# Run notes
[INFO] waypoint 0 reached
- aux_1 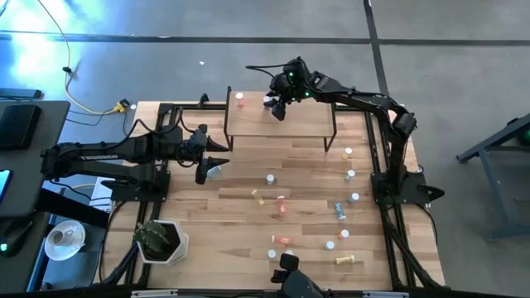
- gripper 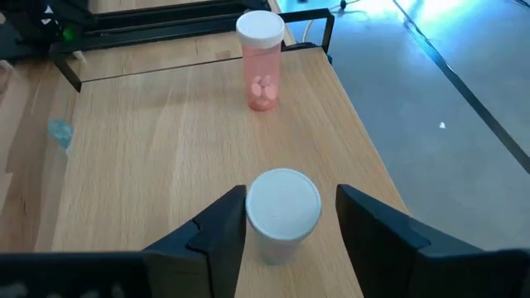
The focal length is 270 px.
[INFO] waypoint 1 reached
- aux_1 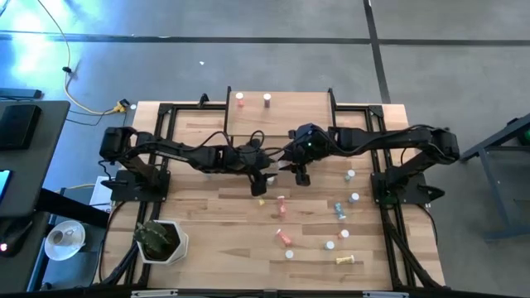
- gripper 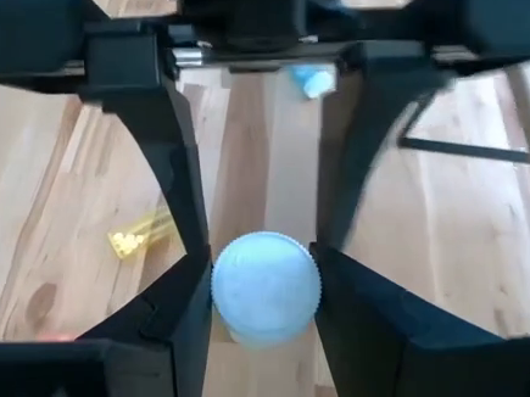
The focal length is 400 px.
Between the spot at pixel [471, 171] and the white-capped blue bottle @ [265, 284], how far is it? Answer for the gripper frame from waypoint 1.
13.0 in.
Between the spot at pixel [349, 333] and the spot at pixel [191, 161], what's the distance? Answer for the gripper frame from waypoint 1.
3.6 in.
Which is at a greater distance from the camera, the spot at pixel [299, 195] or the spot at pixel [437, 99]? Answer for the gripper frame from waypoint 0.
The spot at pixel [437, 99].
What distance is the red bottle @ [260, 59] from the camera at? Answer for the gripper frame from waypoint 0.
6.1 in.
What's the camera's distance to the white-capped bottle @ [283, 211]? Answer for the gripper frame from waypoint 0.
3.5 in.
